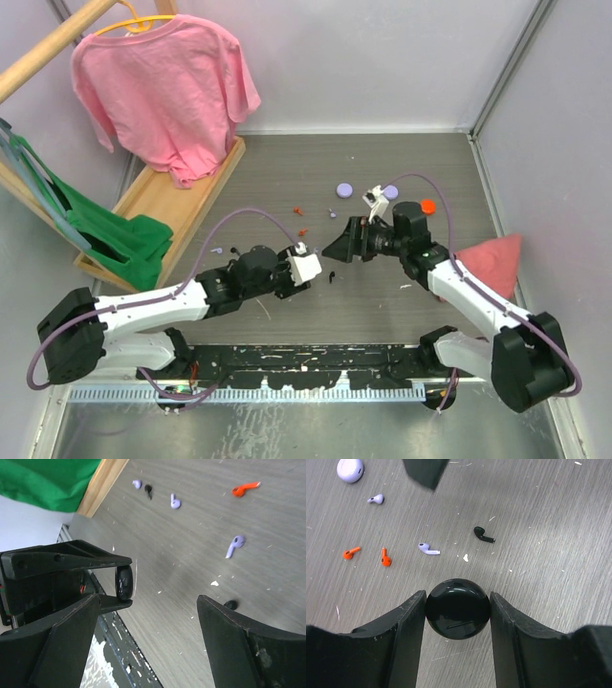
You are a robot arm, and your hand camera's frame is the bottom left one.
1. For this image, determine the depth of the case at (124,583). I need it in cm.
Around 21.8 centimetres.
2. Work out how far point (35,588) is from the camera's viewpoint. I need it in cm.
Roughly 18.9 centimetres.
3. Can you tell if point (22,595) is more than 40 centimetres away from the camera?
No
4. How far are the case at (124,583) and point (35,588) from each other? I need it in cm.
About 9.2 centimetres apart.
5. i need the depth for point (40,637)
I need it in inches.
About 2.8 inches from the camera.
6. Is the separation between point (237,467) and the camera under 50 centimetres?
Yes
